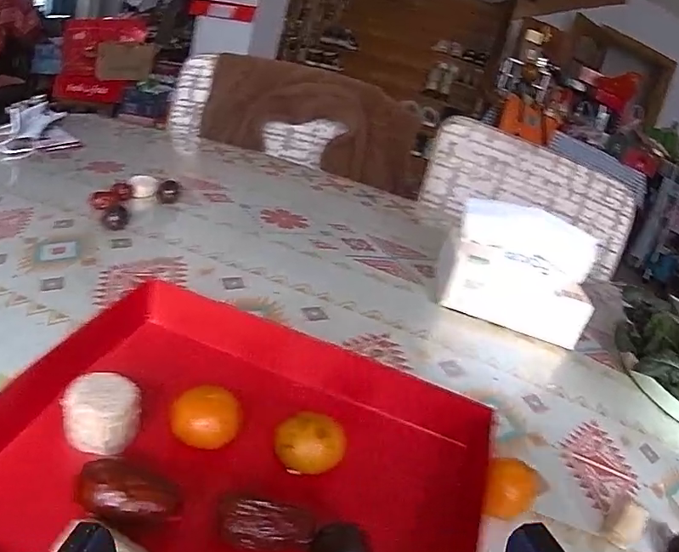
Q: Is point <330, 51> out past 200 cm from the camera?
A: yes
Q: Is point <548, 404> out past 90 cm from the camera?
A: no
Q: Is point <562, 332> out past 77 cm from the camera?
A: no
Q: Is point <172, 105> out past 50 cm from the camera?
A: yes
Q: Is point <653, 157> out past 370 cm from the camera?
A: no
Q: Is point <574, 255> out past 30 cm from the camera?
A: yes
